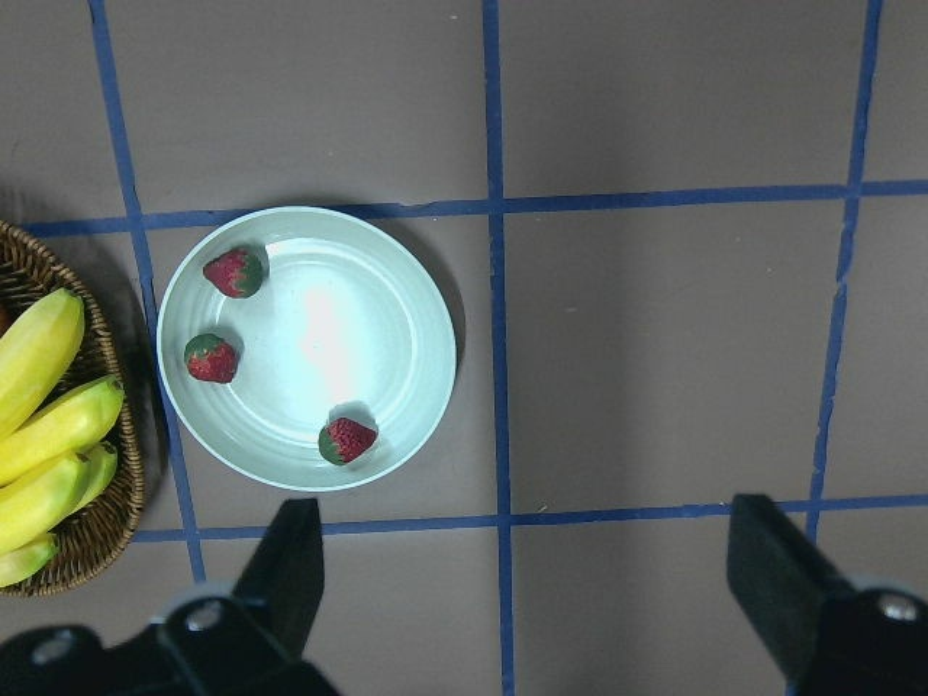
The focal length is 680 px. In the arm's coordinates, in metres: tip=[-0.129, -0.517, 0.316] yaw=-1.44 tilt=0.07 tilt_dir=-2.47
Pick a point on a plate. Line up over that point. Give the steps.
Plate: pixel (348, 318)
Where the gripper would land: (485, 281)
Gap right in the picture: about -0.094 m
Gap up in the picture: about -0.022 m
Picture right, in the arm's axes = (cos(yaw), sin(yaw)) = (cos(-1.44), sin(-1.44)) = (0.130, -0.991)
Picture up, in the arm's axes = (-sin(yaw), cos(yaw)) = (0.991, 0.130)
Move = gap right * picture right + gap up * picture up = -0.094 * (0.130, -0.991) + (-0.022) * (0.991, 0.130) = (-0.034, 0.090) m
New position = tip + move = (-0.129, -0.517) + (-0.034, 0.090) = (-0.163, -0.427) m
Length of the move = sqrt((-0.034)^2 + 0.090^2) = 0.096 m
Already lined up (within 0.02 m)? 0.096 >= 0.02, so no
